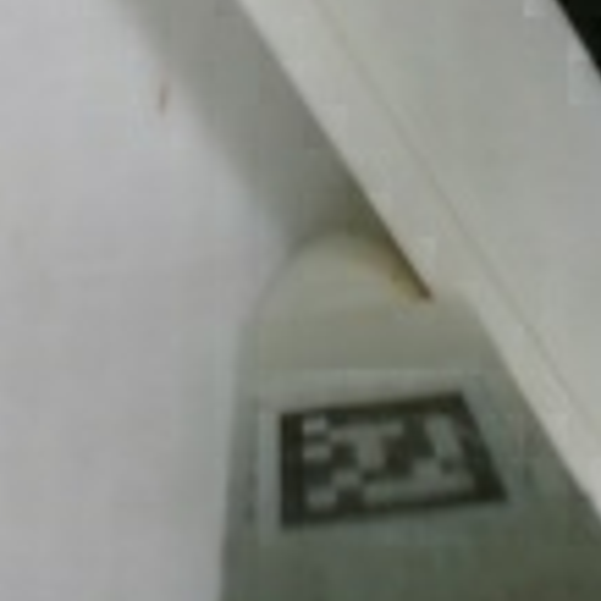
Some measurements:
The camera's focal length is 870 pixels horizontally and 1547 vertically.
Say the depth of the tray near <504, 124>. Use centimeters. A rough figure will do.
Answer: Depth: 11 cm.
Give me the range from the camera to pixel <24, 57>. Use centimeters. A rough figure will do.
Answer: Around 14 cm.
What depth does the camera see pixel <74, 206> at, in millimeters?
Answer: Roughly 142 mm.
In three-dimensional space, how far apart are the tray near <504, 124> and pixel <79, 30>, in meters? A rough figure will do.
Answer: Just about 0.07 m.
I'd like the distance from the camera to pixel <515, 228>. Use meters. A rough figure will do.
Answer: The depth is 0.12 m.
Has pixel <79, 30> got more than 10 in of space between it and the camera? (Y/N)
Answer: N.
